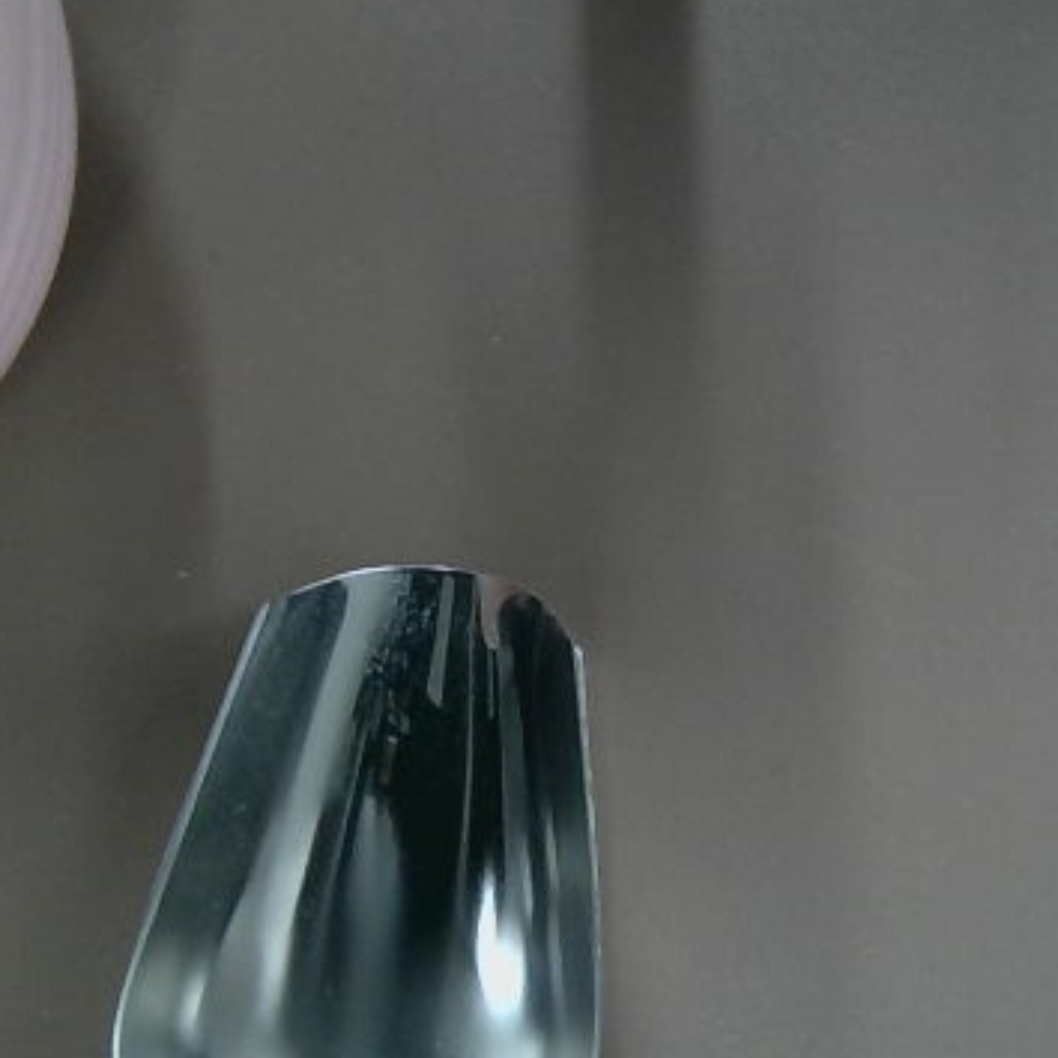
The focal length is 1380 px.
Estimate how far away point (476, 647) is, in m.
0.301
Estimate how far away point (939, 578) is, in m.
0.309
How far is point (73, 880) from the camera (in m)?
0.316
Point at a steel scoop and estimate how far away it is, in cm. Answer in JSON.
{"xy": [357, 1023], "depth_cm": 28.7}
